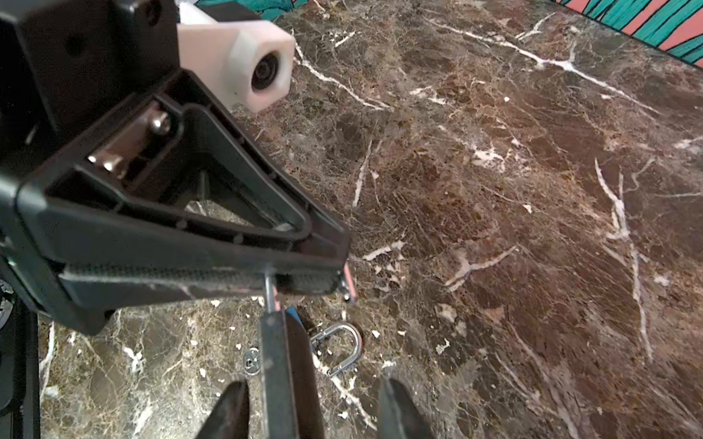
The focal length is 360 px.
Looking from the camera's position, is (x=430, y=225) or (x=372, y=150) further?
(x=372, y=150)

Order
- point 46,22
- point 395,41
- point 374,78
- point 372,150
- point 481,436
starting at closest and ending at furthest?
point 46,22 → point 481,436 → point 372,150 → point 374,78 → point 395,41

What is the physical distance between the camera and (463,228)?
0.346m

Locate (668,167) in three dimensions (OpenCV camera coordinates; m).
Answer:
(0.283, -0.046, 0.362)

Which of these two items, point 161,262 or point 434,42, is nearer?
point 161,262

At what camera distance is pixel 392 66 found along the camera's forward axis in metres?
0.470

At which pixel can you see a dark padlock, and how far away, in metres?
[289, 383], 0.090 metres

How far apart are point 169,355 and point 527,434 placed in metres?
0.274

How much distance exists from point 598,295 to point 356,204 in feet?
0.673

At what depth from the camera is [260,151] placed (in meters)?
0.114

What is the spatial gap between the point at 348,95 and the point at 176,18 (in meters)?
0.360

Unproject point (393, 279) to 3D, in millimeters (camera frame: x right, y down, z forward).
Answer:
(34, 48, 326)

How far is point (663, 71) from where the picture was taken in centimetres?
42.2

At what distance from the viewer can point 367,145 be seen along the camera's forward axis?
40.6 cm

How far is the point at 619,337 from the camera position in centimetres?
29.3

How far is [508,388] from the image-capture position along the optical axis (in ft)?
0.920

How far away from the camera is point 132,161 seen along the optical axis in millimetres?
94
